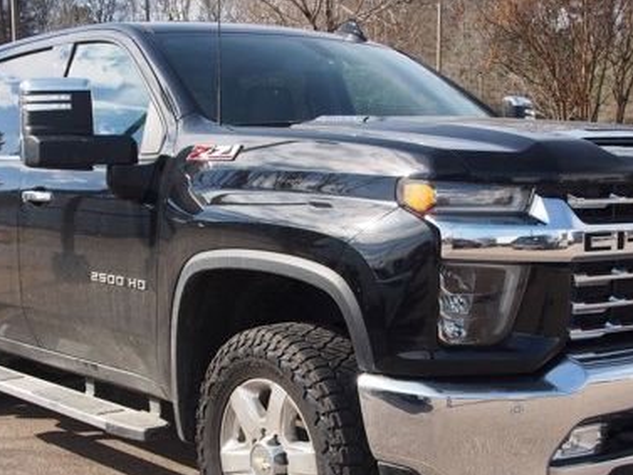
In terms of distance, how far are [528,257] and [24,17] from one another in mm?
60375

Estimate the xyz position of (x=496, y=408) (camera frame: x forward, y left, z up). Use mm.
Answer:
(3028, -513, -489)

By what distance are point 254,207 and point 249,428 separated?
770 millimetres

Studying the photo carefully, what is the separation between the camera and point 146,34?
455 centimetres

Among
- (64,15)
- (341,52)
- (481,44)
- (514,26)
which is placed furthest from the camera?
(64,15)

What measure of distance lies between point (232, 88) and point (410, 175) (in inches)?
55.9

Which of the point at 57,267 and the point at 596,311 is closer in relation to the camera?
the point at 596,311

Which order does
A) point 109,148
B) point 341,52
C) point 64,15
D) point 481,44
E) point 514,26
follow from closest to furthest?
point 109,148 → point 341,52 → point 514,26 → point 481,44 → point 64,15

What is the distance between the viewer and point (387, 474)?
3.18 m

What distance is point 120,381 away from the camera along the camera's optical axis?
173 inches

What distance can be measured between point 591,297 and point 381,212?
27.5 inches

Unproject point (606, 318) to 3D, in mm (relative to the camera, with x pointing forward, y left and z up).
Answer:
(3294, -900, -250)

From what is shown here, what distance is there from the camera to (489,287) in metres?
3.11

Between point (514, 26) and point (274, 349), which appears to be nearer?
point (274, 349)

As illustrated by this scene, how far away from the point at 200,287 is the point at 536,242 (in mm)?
1366

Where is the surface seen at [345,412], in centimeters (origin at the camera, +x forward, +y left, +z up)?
(332, -9, -55)

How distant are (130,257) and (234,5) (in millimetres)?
8746

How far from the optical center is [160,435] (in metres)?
4.11

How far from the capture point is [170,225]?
3981 mm

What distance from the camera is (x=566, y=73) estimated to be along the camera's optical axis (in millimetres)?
12691

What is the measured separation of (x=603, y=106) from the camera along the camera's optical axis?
57.6 ft

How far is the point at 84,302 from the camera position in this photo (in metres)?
4.50

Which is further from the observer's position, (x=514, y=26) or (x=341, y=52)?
(x=514, y=26)
